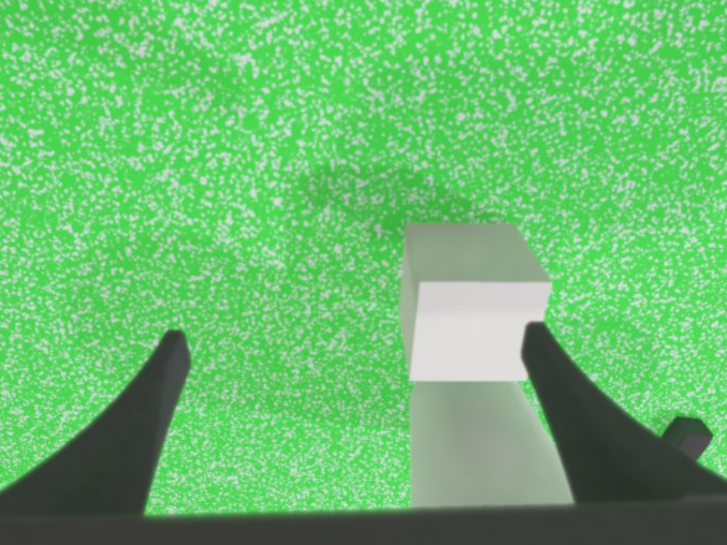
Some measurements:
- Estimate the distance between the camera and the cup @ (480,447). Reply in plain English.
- The camera is separated from the cup @ (480,447) by 17.8 centimeters.
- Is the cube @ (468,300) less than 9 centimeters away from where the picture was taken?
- No
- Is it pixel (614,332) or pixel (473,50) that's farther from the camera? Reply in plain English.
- Comparing pixel (614,332) with pixel (473,50), the object at greater depth is pixel (614,332).
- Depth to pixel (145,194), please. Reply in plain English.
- The distance from the camera to pixel (145,194) is 18.0 centimeters.
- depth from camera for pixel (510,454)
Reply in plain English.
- The distance from the camera to pixel (510,454) is 17.4 centimeters.
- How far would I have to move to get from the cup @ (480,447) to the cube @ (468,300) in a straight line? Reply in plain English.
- The distance of the cup @ (480,447) from the cube @ (468,300) is about 5.6 centimeters.
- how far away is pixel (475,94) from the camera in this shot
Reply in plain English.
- The depth of pixel (475,94) is 16.6 centimeters.
